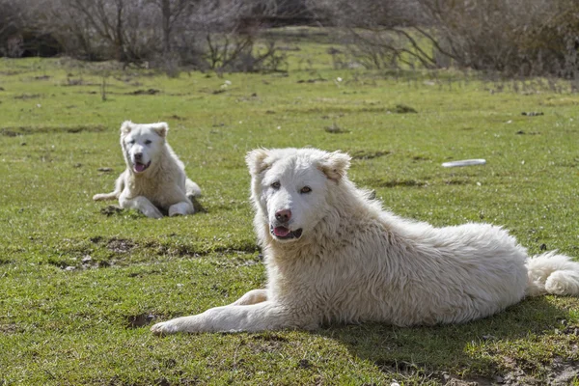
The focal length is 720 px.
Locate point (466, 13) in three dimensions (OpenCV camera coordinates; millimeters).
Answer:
(10334, -10503, 41750)

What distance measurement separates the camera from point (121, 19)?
49.1 metres

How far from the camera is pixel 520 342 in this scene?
5.97m

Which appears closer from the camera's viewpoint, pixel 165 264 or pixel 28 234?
pixel 165 264

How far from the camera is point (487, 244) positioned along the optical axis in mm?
6793

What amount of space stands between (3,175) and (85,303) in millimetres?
10385

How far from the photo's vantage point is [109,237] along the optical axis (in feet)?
34.6

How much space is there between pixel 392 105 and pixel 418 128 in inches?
205

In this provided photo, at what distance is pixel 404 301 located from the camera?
6496mm

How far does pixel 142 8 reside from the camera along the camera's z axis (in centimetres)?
4931

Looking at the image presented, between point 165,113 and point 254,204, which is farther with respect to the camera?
point 165,113

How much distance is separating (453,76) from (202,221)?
29539 mm

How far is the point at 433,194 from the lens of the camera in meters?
13.3

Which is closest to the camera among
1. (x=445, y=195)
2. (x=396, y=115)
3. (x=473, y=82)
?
(x=445, y=195)

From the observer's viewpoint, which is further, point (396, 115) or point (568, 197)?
point (396, 115)

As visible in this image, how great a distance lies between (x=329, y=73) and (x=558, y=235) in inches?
1266

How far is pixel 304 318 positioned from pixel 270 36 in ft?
175

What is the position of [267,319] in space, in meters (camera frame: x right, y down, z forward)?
(-0.19, 1.14, 6.41)

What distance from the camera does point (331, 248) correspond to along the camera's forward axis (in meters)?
6.72

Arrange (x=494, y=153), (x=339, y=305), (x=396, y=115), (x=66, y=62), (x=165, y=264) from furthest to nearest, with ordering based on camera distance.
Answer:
(x=66, y=62)
(x=396, y=115)
(x=494, y=153)
(x=165, y=264)
(x=339, y=305)

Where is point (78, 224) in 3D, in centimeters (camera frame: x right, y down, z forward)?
(-344, 51, 1168)

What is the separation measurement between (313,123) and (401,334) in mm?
18501

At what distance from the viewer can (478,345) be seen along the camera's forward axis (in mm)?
5918
